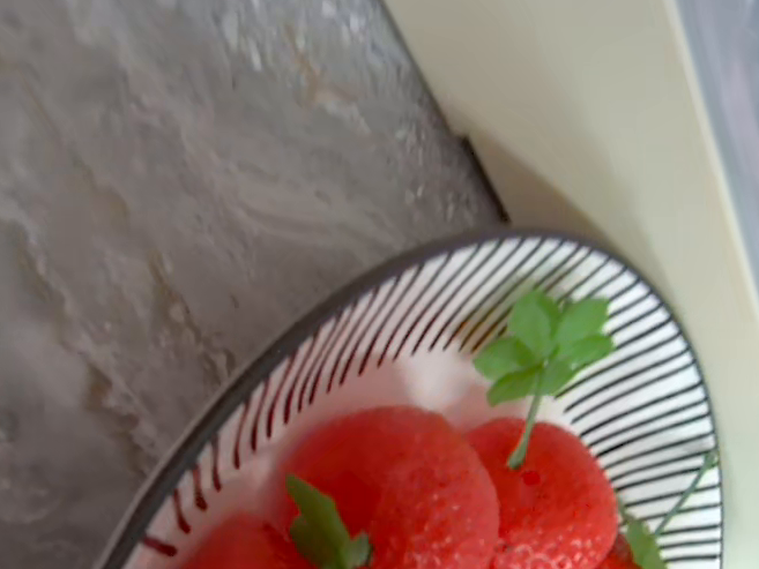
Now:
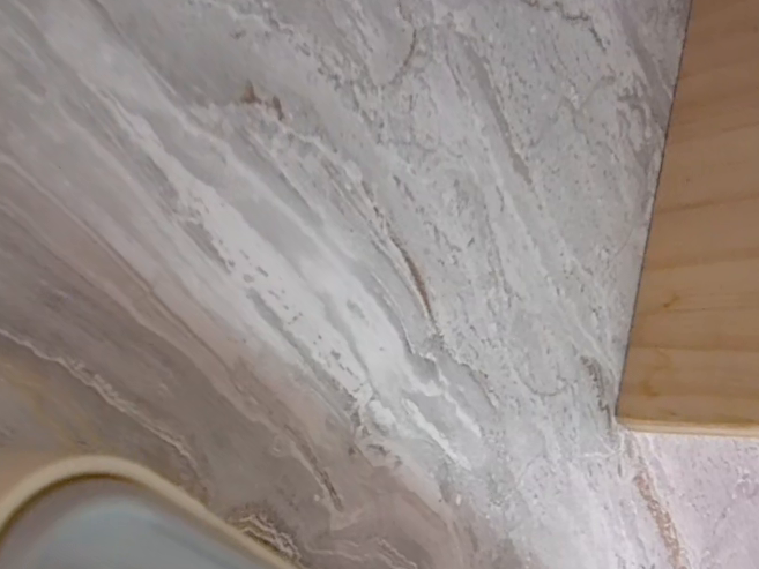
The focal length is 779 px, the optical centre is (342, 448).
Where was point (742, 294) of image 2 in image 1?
out of view
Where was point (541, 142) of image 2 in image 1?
out of view
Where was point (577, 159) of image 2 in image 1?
out of view
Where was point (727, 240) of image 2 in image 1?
out of view
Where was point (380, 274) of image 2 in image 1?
out of view
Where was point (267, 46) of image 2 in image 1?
out of view
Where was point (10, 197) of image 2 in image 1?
out of view
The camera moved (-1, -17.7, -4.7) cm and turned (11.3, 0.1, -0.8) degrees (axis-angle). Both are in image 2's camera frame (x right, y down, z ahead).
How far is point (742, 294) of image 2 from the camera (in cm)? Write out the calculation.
Same point in image 1: out of view, so can't triangulate
Depth by eye ~ 25.3 cm
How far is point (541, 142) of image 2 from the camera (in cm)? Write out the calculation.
Same point in image 1: out of view, so can't triangulate
Depth by eye ~ 24.0 cm
